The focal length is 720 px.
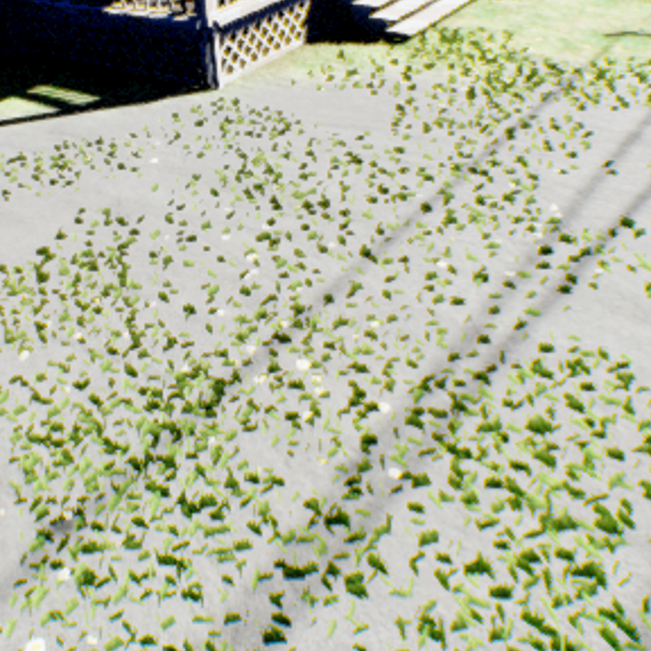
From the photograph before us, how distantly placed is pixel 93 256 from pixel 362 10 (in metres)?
7.13

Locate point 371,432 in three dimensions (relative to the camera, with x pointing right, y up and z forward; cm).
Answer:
(26, -65, 514)

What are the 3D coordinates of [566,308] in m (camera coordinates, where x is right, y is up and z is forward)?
(1.78, 0.20, 6.11)

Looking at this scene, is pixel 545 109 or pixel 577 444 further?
pixel 545 109

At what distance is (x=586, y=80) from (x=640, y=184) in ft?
9.28

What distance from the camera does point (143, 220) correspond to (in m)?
7.28

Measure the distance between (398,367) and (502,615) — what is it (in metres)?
1.82

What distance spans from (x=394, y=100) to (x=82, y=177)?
4.23 m

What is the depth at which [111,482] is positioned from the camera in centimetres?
472

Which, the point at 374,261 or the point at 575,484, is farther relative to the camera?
the point at 374,261

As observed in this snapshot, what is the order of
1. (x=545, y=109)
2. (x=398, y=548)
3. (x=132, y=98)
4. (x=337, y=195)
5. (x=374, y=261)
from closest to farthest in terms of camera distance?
(x=398, y=548), (x=374, y=261), (x=337, y=195), (x=545, y=109), (x=132, y=98)

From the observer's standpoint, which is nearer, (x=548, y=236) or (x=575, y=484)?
(x=575, y=484)

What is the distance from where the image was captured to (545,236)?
693 centimetres

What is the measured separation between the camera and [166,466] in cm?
483

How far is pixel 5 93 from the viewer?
412 inches

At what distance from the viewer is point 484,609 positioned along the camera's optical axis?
427 centimetres

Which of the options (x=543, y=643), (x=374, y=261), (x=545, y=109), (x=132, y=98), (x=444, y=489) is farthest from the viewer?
(x=132, y=98)

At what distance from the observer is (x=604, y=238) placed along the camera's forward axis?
682 centimetres

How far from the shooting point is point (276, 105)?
377 inches

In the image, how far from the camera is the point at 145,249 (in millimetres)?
6846

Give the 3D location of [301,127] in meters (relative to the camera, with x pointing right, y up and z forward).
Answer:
(-0.29, 2.50, 8.96)

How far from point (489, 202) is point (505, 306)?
1637 millimetres

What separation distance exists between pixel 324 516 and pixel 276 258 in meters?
2.69
